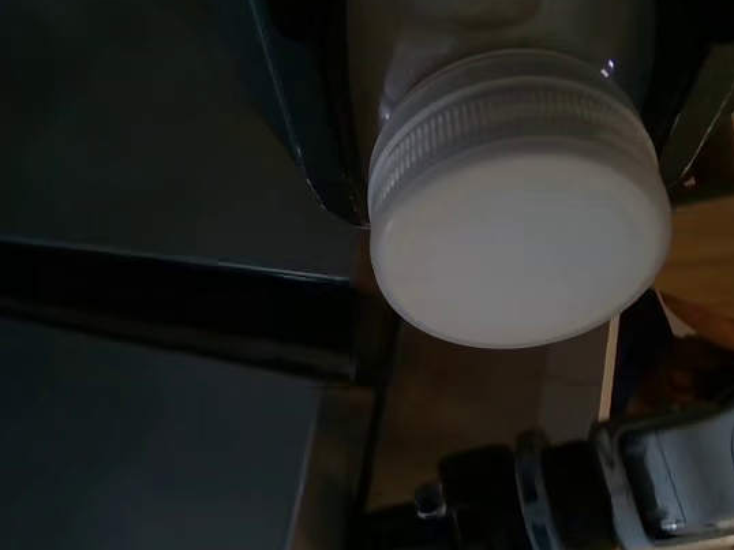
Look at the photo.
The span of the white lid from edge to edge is 1.4 inches.
